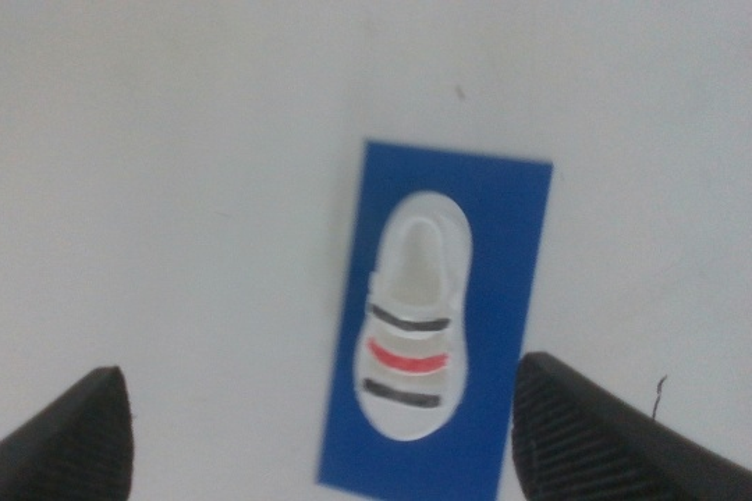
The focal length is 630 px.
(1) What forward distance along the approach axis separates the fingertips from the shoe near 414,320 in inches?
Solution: 7.1 inches
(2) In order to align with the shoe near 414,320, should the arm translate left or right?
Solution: right
